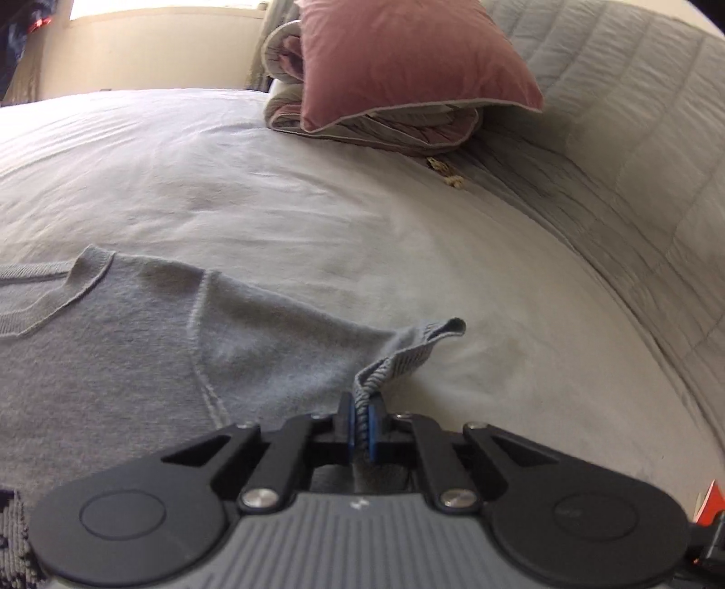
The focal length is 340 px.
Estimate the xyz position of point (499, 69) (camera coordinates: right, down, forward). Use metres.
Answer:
(0.216, -0.387, 0.383)

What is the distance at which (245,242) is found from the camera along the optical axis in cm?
26.9

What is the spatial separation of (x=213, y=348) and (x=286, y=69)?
0.658m

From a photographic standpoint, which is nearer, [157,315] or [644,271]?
[157,315]

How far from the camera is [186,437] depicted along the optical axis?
13.8 centimetres

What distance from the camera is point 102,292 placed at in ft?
0.581

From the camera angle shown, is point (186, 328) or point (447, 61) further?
point (447, 61)

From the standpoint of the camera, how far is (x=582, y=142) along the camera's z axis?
18.15 inches

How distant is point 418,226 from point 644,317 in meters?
0.365

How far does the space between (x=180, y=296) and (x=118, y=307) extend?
0.043 metres

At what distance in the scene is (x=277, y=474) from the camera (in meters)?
0.070

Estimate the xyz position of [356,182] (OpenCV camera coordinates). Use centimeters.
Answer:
(-0.4, -18.9, 43.9)

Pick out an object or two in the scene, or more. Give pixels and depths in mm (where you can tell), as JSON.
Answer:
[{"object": "pink pillow", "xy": [408, 59], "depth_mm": 395}, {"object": "white bed sheet", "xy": [272, 190], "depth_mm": 356}, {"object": "folded grey-and-pink quilt", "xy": [385, 123], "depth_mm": 631}, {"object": "grey knit sweater", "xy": [113, 345], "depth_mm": 157}, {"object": "grey quilted cover", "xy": [635, 159]}, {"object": "ribbed cuff", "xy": [403, 358], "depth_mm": 177}]

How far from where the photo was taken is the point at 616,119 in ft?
1.307

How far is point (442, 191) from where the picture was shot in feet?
1.719

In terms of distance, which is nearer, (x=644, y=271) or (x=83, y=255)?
(x=83, y=255)

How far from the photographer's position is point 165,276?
202 mm

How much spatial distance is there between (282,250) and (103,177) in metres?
0.274
